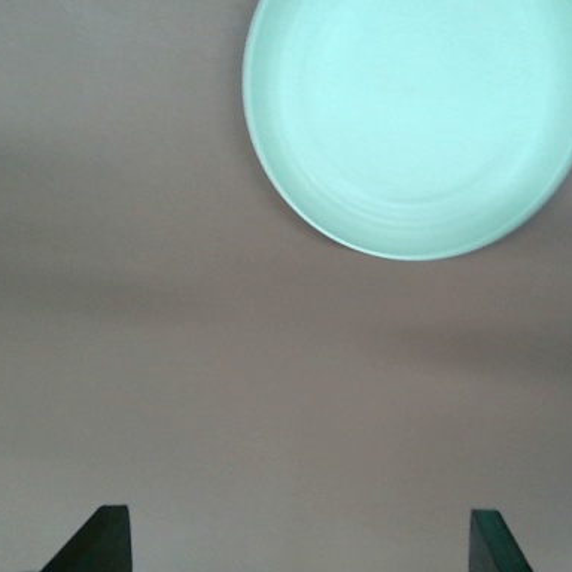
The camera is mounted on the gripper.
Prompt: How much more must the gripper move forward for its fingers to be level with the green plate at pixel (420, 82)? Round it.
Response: 0.25 meters

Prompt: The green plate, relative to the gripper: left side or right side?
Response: right

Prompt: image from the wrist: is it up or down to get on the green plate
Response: up

